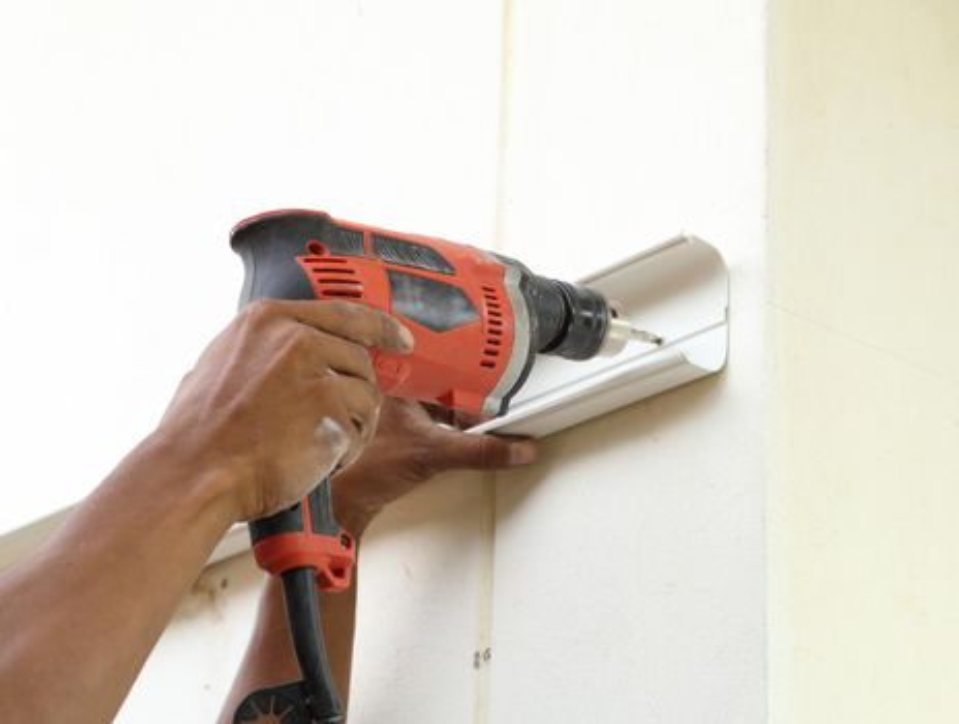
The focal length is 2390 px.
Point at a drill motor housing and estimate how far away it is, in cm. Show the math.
Pixel: (432, 298)
Edge pixels: (230, 236), (590, 356)
Size in pixels = √((590 - 230)² + (356 - 236)²) = 379 px
Actual size ≈ 23.6 cm
Depth = focal length × actual size / size in pixels = 2390 × 23.6 / 379 = 148.8 cm
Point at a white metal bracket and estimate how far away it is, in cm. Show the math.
Pixel: (639, 369)
Edge pixels: (470, 431), (724, 265)
Size in pixels = √((724 - 470)² + (431 - 265)²) = 303 px
Actual size ≈ 19.4 cm
Depth = focal length × actual size / size in pixels = 2390 × 19.4 / 303 = 153.0 cm
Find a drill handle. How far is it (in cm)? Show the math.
Pixel: (306, 540)
Edge pixels: (253, 522), (354, 561)
Size in pixels = √((354 - 253)² + (561 - 522)²) = 108 px
Actual size ≈ 6.4 cm
Depth = focal length × actual size / size in pixels = 2390 × 6.4 / 108 = 141.6 cm
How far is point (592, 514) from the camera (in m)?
1.528
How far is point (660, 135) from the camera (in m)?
1.580
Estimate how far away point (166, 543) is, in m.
1.331
